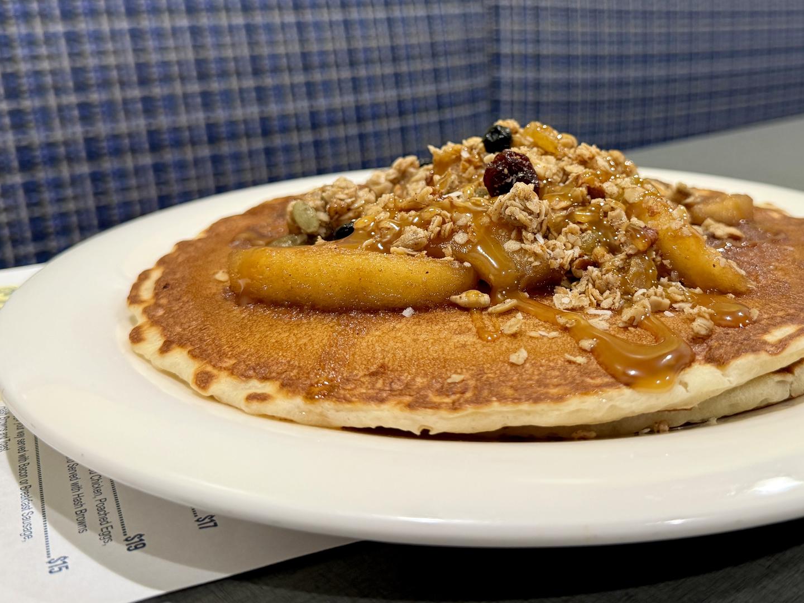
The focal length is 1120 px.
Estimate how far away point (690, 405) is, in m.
0.291
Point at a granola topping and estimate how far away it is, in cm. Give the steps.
Pixel: (551, 239)
Opposite edges: (297, 197), (745, 287)
Size in the image = sqrt((745 - 297)^2 + (287 - 197)^2) = 457 px
True size ≈ 14.1 cm
Depth = focal length * true size / size in the image = 1120 * 14.1 / 457 = 34.6 cm
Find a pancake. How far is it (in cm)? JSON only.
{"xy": [450, 343], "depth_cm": 31.2}
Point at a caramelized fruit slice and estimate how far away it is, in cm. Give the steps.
Pixel: (345, 277)
Opposite edges: (228, 271), (477, 283)
Size in the image = sqrt((477 - 228)^2 + (283 - 271)^2) = 249 px
True size ≈ 7.4 cm
Depth = focal length * true size / size in the image = 1120 * 7.4 / 249 = 33.3 cm
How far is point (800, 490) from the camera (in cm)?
24.7
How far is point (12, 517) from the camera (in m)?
0.282
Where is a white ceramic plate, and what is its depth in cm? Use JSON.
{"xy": [530, 485], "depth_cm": 24.9}
